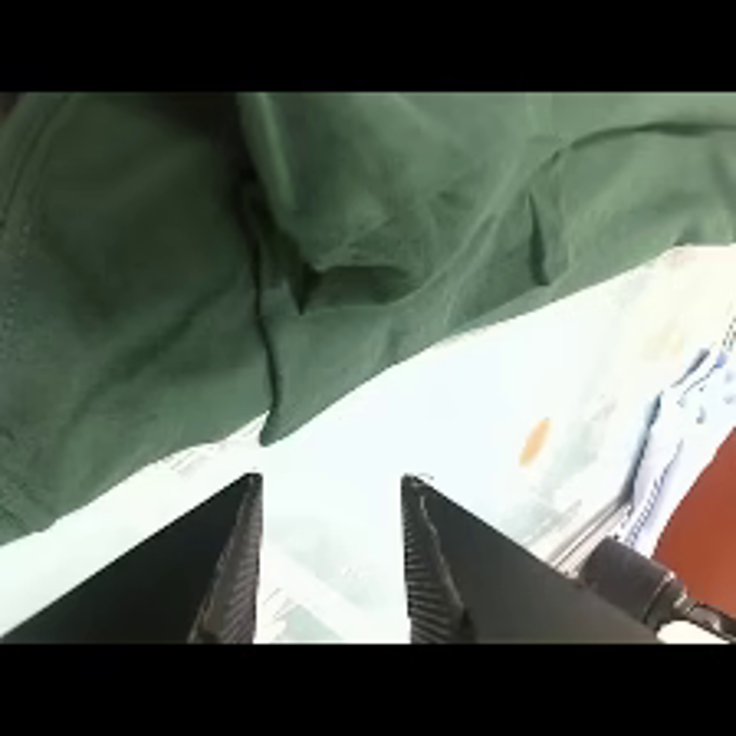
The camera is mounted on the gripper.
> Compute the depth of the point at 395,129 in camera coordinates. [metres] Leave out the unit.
0.278
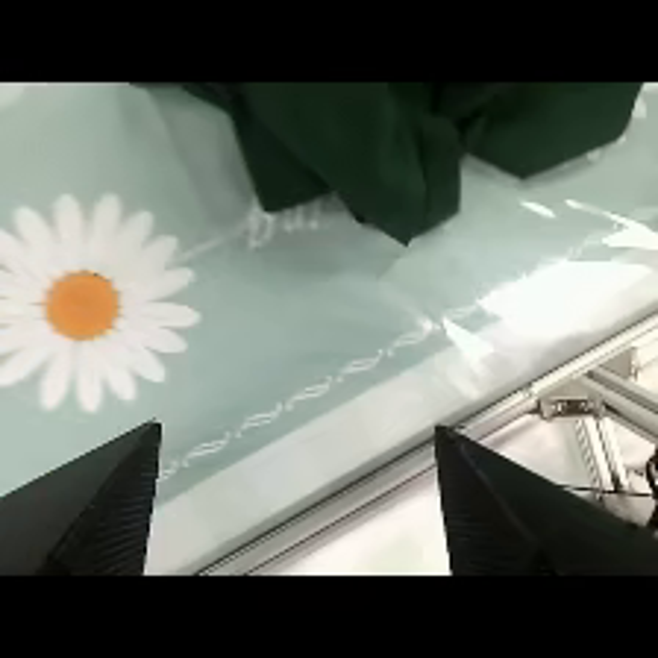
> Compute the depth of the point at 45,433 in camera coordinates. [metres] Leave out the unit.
0.386
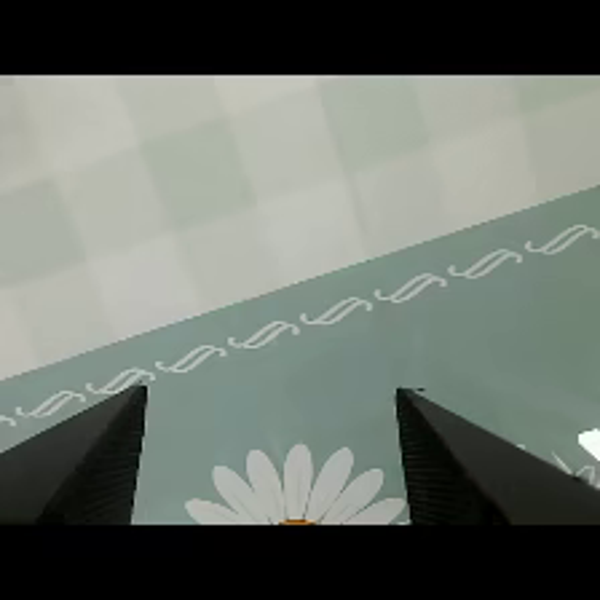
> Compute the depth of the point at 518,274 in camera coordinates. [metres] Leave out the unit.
0.286
